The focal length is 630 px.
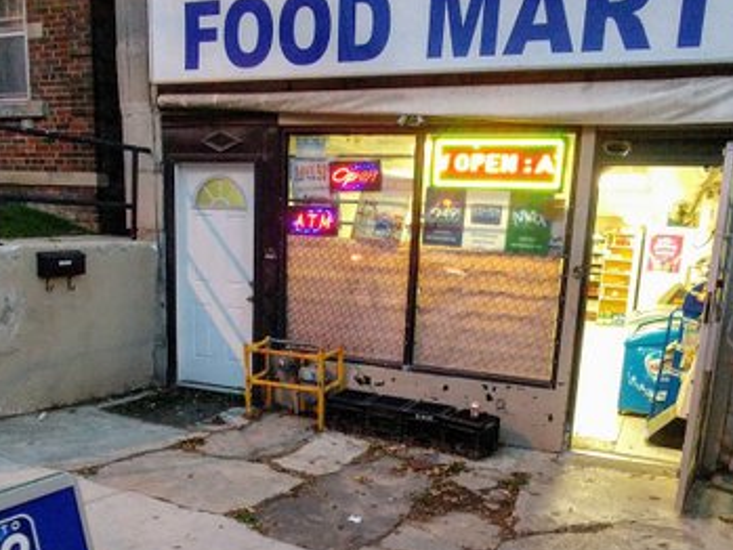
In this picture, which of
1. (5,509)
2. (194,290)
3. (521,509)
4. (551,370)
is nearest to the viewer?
(5,509)

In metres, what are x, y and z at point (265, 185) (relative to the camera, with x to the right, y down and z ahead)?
(-0.99, -0.87, 6.06)

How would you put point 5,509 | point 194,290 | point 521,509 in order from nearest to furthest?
point 5,509 < point 521,509 < point 194,290

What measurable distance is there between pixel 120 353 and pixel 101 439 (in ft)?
4.82

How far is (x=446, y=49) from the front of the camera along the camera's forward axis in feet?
17.0

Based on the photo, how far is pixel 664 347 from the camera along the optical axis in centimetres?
608

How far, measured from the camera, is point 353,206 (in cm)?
588

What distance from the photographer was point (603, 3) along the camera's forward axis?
476 cm

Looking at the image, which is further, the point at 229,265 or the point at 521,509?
the point at 229,265

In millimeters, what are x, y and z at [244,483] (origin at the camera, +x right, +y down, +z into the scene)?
(-852, 1437, 4388)

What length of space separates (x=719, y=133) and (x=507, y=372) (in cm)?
247

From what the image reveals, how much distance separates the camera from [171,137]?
248 inches

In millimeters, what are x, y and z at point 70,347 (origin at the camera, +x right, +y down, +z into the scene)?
(-2787, 677, 5779)

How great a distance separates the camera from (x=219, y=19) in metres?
5.78

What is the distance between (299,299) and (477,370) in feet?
5.93

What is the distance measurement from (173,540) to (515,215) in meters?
3.61

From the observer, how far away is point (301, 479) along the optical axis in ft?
15.0

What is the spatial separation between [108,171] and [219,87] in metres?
2.07

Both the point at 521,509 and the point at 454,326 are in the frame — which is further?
the point at 454,326

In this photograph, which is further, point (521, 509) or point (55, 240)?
point (55, 240)

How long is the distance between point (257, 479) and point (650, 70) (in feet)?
13.6

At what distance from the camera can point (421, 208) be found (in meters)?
5.66

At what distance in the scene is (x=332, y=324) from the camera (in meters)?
6.10
